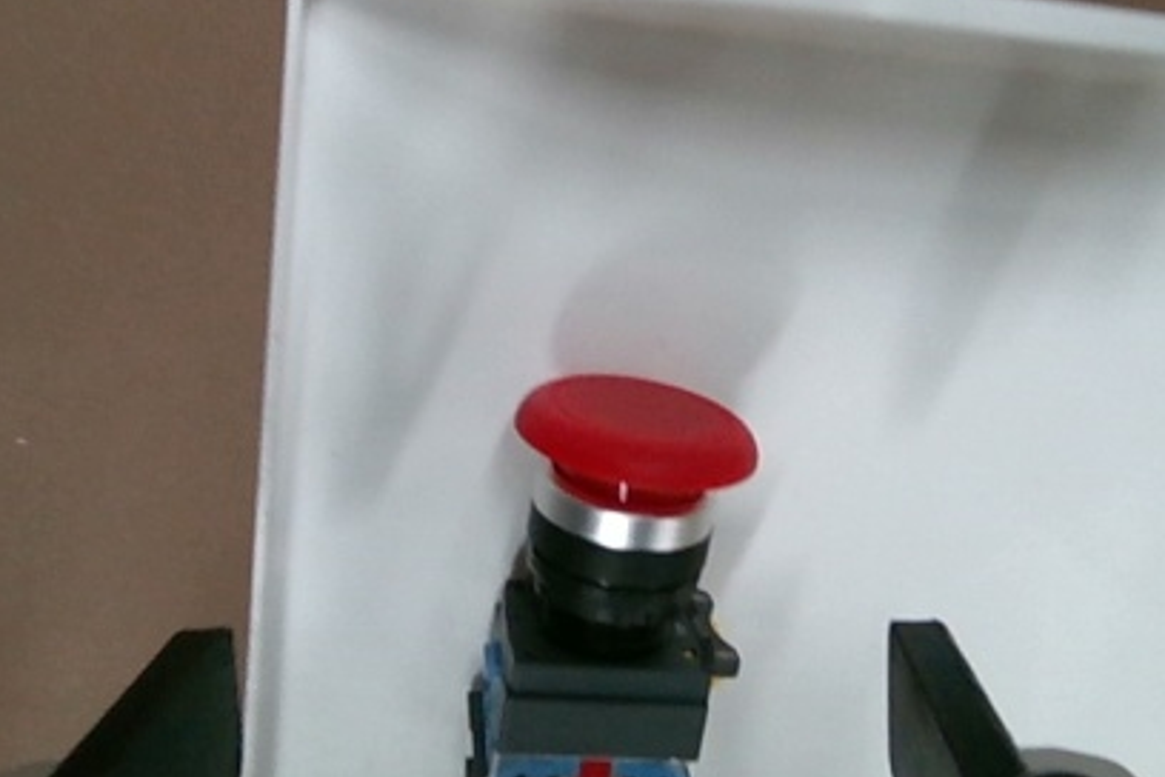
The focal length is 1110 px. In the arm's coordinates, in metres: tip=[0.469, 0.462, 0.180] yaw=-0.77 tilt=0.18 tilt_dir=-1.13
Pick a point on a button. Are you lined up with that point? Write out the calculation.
Button: at (615, 612)
Spot straight below the gripper: (561, 641)
Gap right in the picture: about 0.008 m
Gap up in the picture: about 0.003 m
Picture right, in the arm's axes = (cos(yaw), sin(yaw)) = (cos(-0.77), sin(-0.77)) = (0.718, -0.696)
Picture up, in the arm's axes = (-sin(yaw), cos(yaw)) = (0.696, 0.718)
Move = gap right * picture right + gap up * picture up = 0.008 * (0.718, -0.696) + 0.003 * (0.696, 0.718) = (0.008, -0.003) m
Target = tip + move = (0.469, 0.462) + (0.008, -0.003) = (0.477, 0.459) m
Distance to move = sqrt(0.008^2 + (-0.003)^2) = 0.009 m
Lined up (within 0.02 m)? 0.009 < 0.02, so yes
